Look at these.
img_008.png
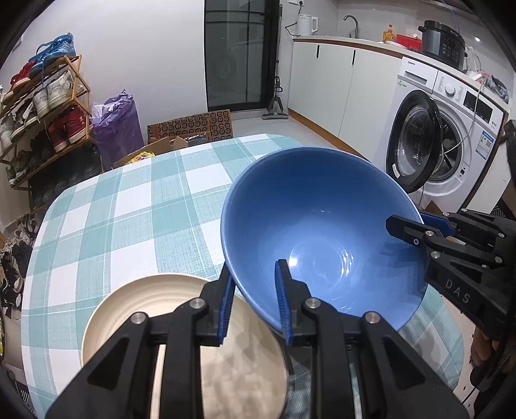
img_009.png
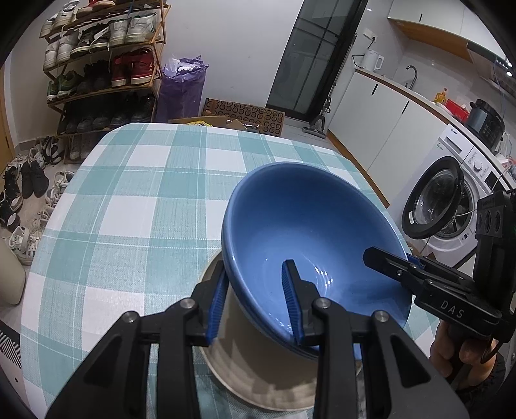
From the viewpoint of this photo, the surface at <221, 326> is 0.154 m away.
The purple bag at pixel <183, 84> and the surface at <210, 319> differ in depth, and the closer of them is the surface at <210, 319>.
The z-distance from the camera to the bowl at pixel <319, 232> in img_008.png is 0.202 m.
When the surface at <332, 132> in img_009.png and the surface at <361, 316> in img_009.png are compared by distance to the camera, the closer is the surface at <361, 316> in img_009.png.
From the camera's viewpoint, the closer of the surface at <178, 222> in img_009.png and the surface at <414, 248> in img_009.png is the surface at <178, 222> in img_009.png.
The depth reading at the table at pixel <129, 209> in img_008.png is 0.300 m.
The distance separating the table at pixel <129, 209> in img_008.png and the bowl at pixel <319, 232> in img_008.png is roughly 0.309 m.
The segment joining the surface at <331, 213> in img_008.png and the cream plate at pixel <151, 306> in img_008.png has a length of 0.219 m.
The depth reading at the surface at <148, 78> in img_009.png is 0.635 m.
